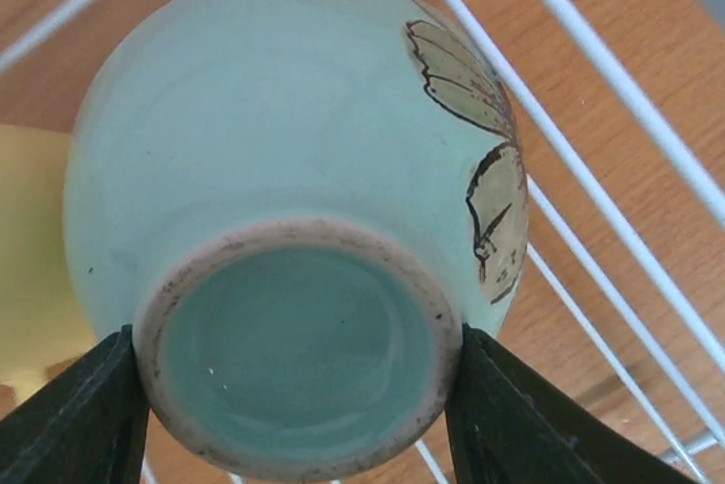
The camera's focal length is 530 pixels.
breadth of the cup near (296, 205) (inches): 3.3
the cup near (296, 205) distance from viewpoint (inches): 3.2
